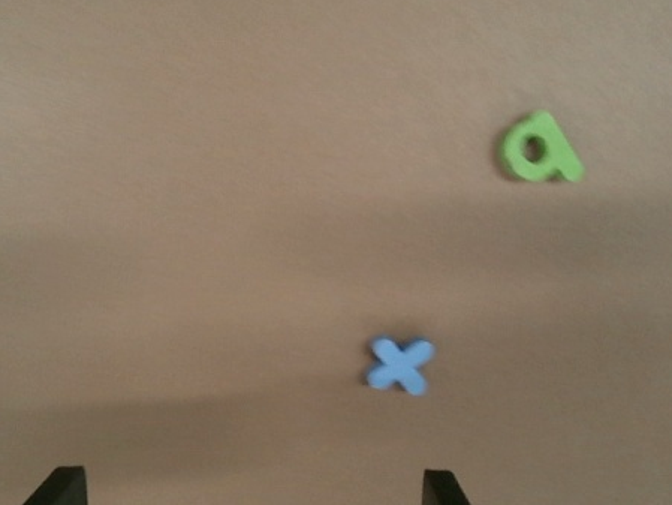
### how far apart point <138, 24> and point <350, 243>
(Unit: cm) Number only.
11.8

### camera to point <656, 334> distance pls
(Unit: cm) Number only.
26.6

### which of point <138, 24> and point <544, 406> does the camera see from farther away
point <544, 406>

